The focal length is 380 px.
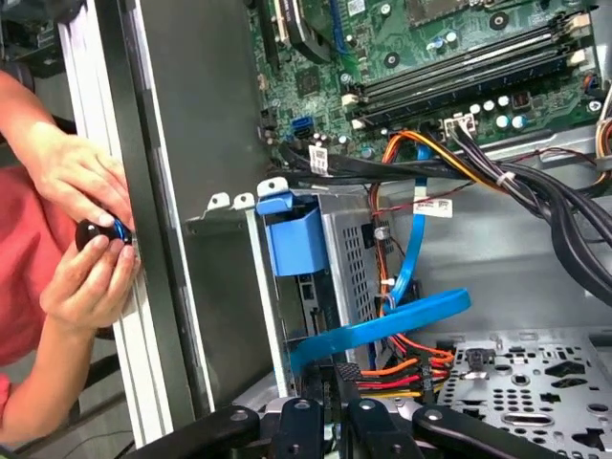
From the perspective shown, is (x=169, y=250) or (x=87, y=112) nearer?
(x=169, y=250)

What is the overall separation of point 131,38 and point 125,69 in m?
0.018

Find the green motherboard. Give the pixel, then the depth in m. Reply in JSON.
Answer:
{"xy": [421, 49], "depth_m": 0.285}

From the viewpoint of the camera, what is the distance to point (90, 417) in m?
1.204

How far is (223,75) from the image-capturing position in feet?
0.976

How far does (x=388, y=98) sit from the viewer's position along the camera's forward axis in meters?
0.293

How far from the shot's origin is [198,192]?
23.3cm

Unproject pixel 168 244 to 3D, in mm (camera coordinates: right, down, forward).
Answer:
(-73, 6, 206)

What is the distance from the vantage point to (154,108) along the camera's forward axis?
0.675 ft

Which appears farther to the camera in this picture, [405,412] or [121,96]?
[121,96]

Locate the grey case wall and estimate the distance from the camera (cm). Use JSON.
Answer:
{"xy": [183, 143], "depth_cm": 22.6}

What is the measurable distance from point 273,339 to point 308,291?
33 mm

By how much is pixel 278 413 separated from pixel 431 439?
0.144ft

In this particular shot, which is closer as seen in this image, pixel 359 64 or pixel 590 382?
pixel 590 382

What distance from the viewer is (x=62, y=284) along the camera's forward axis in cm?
41.3

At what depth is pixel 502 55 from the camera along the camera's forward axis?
10.06 inches

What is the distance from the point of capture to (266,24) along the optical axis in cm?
33.2

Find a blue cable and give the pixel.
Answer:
[418, 230]

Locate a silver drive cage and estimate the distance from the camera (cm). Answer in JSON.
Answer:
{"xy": [349, 259], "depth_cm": 21.0}

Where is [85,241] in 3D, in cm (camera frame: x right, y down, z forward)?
(-24.3, 0.9, 42.0)

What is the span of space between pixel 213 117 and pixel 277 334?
16.4 centimetres
